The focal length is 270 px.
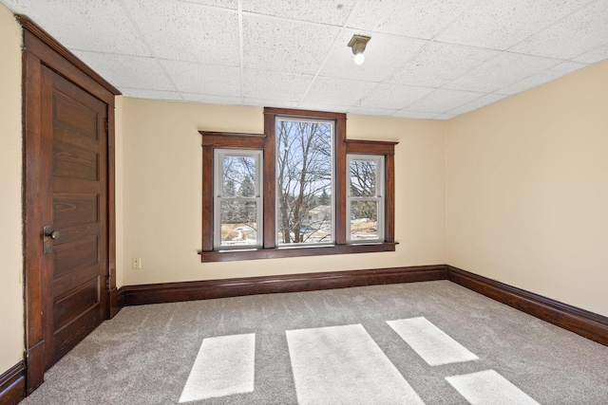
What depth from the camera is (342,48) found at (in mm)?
2109

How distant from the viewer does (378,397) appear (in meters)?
1.65

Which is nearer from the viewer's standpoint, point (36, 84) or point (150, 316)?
point (36, 84)

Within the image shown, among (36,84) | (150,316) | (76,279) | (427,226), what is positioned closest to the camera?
(36,84)

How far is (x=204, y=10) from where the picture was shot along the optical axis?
1.68 m

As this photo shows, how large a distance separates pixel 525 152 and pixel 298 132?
2671mm

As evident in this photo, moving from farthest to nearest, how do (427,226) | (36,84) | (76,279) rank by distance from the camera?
(427,226), (76,279), (36,84)

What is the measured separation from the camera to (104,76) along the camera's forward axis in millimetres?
2570

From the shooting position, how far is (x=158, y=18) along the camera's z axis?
1760 millimetres

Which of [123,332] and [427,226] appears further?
[427,226]

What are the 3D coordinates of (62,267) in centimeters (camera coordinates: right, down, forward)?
(-192, 52, 212)

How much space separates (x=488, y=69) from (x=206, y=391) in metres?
3.43

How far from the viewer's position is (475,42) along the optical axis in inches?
79.4

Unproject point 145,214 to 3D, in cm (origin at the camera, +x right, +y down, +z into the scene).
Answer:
(-188, 15, 318)

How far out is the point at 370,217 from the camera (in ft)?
13.1

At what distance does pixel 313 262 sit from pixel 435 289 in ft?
5.60

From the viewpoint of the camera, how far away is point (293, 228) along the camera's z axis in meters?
3.73

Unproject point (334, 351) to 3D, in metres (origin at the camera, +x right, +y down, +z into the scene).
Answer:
(0.25, 1.20, 2.15)

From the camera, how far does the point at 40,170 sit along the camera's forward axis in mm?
1864

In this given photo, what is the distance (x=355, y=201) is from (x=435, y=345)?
209 centimetres

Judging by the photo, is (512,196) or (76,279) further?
(512,196)

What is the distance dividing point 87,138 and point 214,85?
1272 mm

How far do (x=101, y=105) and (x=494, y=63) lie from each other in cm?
372
